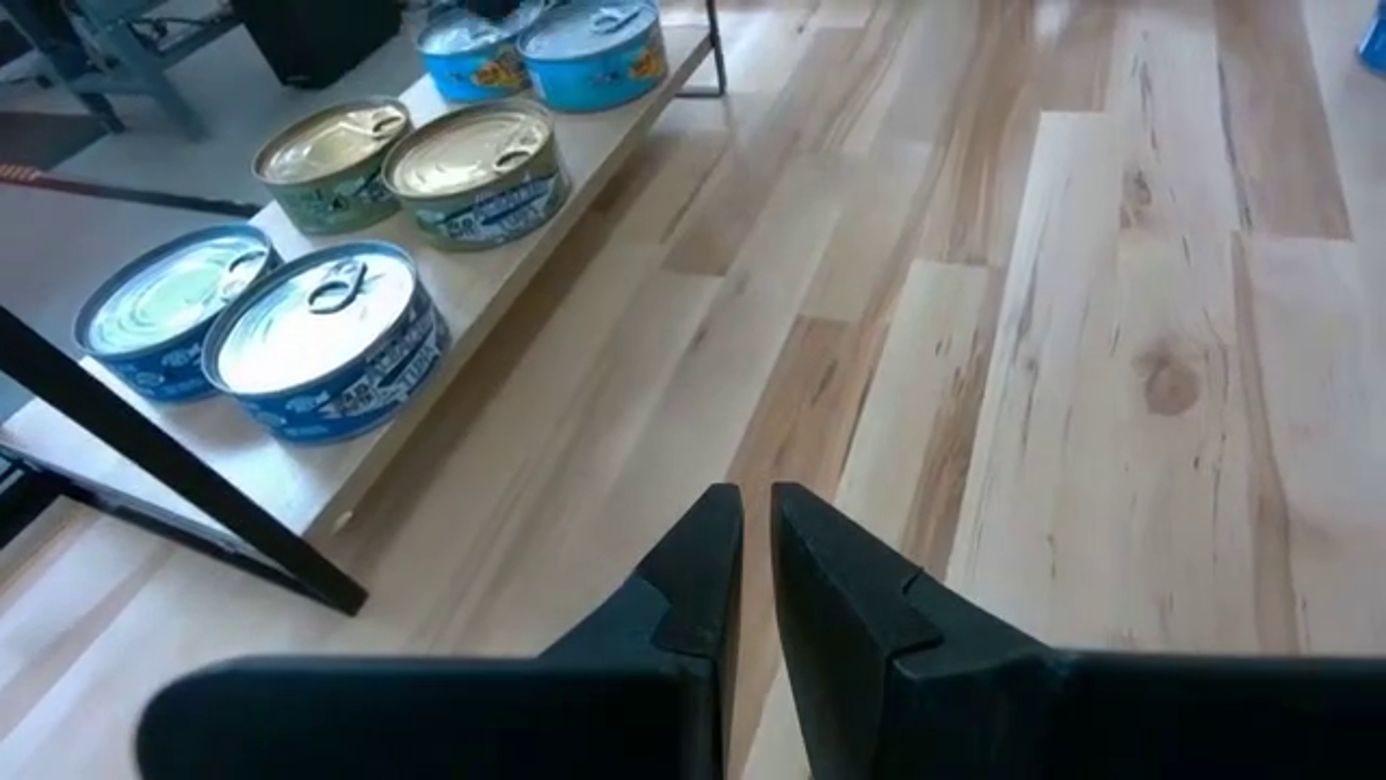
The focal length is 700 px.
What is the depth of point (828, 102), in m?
0.454
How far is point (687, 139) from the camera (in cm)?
45.5
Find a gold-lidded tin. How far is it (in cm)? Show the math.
Position in the image: (473, 170)
Endpoints: (401, 203), (557, 151)
Apparent size = √((557 − 401)² + (203 − 151)²) = 164 px
Actual size ≈ 7.6 cm
Depth = focal length × actual size ÷ apparent size = 700 × 7.6 ÷ 164 = 32.4 cm
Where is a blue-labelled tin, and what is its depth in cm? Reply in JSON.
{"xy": [146, 315], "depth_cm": 29.7}
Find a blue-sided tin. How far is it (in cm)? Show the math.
Position in the image: (594, 44)
Endpoints: (530, 68), (662, 41)
Apparent size = √((662 − 530)² + (68 − 41)²) = 135 px
Actual size ≈ 7.7 cm
Depth = focal length × actual size ÷ apparent size = 700 × 7.7 ÷ 135 = 39.9 cm
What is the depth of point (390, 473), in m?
0.312
